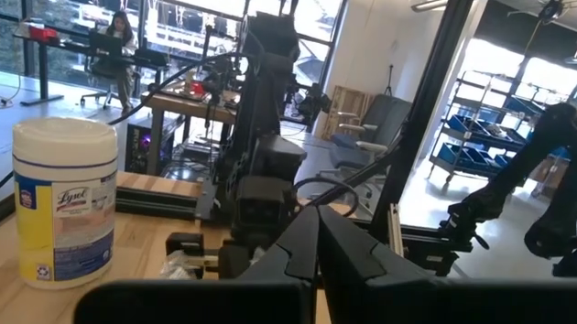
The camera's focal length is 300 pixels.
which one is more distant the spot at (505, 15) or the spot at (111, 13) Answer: spot at (505, 15)
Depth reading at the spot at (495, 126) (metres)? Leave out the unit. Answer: 4.45
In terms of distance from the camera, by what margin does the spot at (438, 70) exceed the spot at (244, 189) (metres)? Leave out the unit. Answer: 0.30
